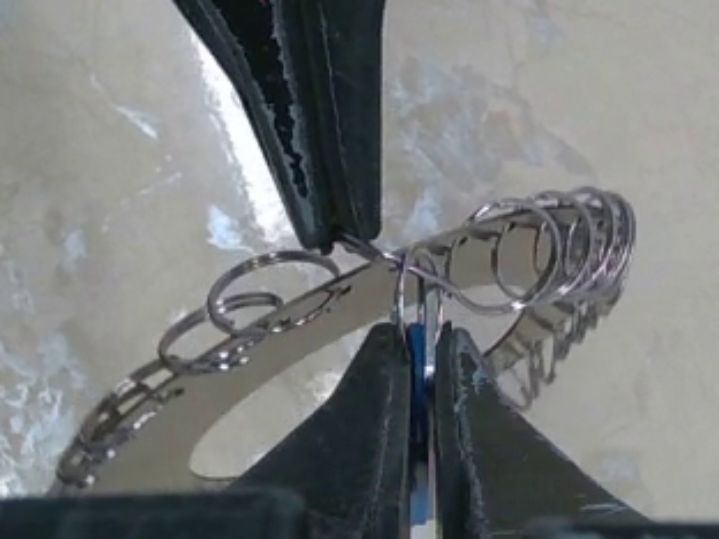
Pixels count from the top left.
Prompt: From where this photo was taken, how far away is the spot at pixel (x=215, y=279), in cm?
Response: Around 44.3cm.

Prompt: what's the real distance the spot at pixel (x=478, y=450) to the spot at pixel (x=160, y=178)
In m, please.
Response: Around 0.380m.

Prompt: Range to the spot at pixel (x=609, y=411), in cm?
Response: Around 45.5cm.

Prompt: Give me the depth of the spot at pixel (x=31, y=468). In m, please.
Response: Around 0.411m.

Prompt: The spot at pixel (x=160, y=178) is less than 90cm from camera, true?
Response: Yes.

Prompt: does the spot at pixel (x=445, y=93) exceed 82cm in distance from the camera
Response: No.

